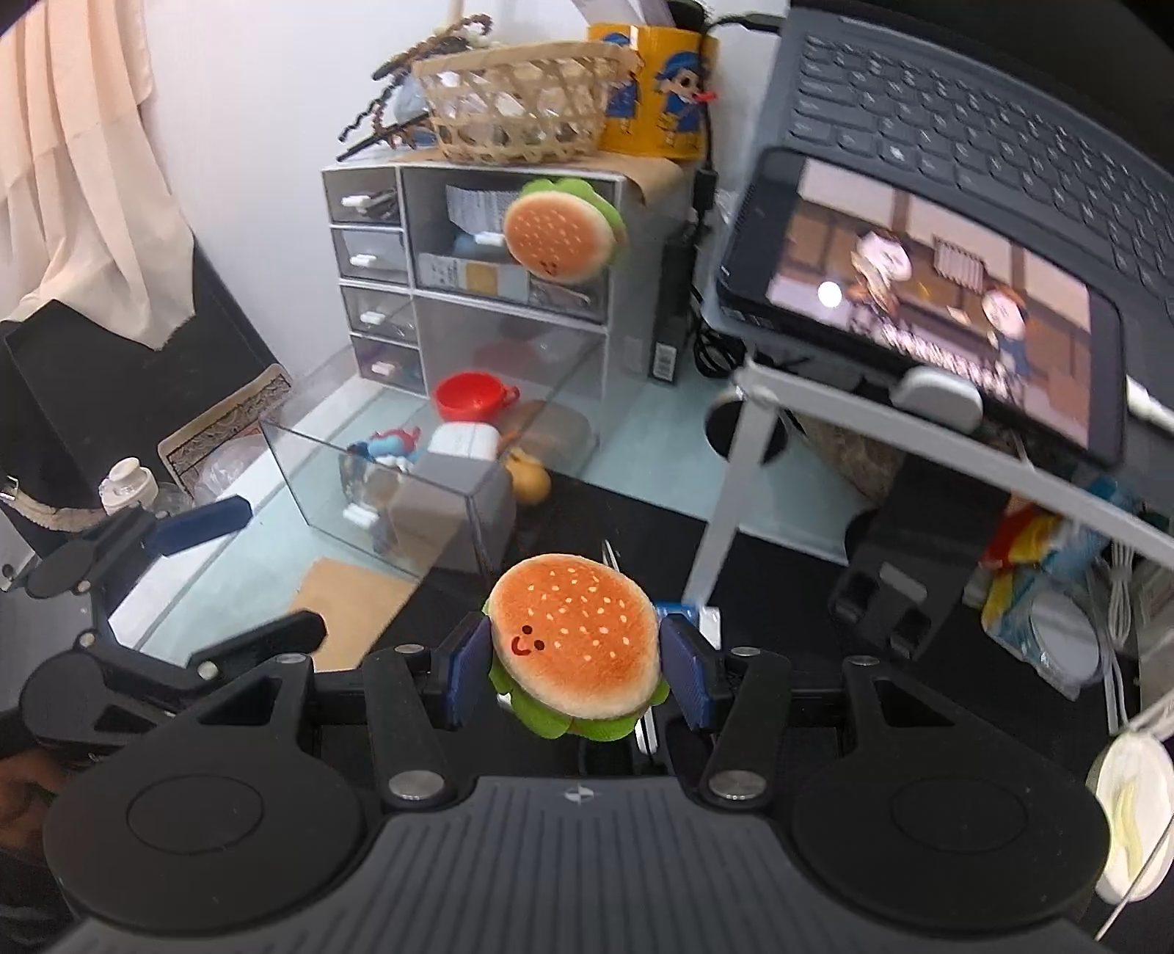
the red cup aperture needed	60 millimetres
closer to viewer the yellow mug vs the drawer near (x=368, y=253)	The yellow mug
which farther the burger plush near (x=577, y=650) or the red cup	The red cup
